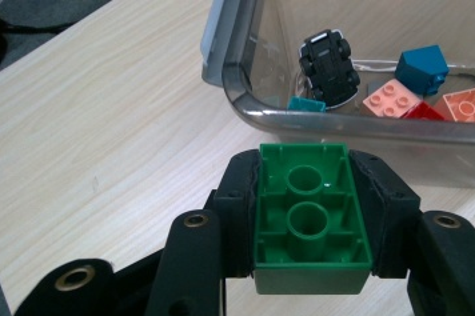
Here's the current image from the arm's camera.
Q: Teleop here, how wide is the toy car seen at (326, 64) so I can set the jaws in inches? Just the number.
A: 1.5
Q: How long is the toy car seen at (326, 64), measured along its longest visible side in inches? Just the number.
A: 2.6
Q: Which of the two, the toy car seen at (326, 64) or the green block seen at (312, 250), is further from the camera?
A: toy car
Q: The blue brick seen at (422, 70) is how far from the camera in inches? Just the number.
A: 9.7
